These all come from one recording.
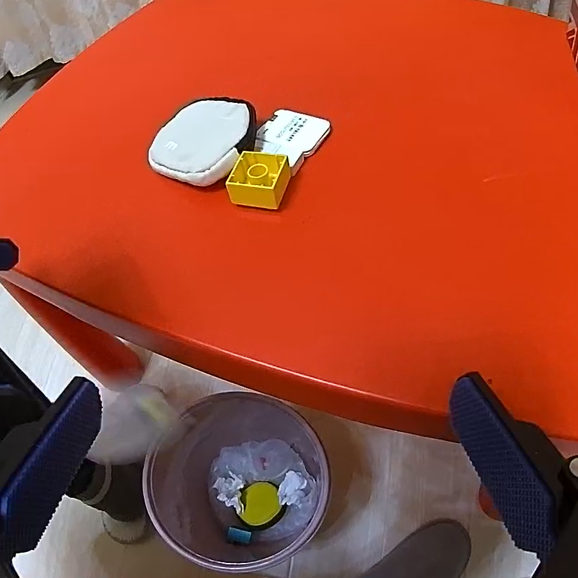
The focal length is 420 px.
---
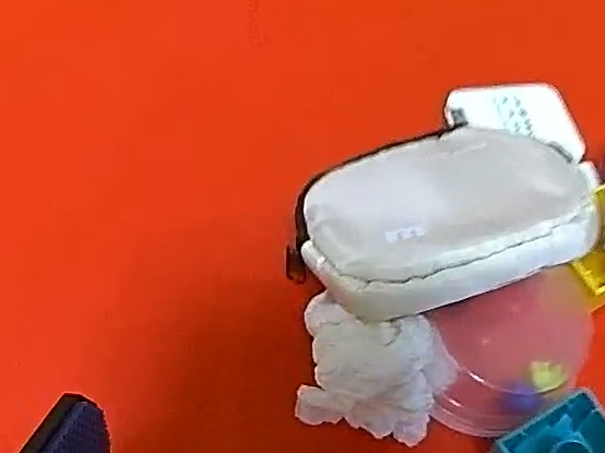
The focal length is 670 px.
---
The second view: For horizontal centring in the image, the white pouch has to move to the left.
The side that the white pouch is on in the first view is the left.
